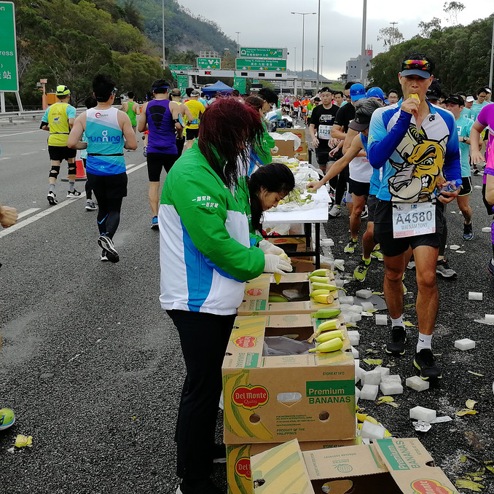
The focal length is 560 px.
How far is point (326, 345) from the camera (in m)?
2.64
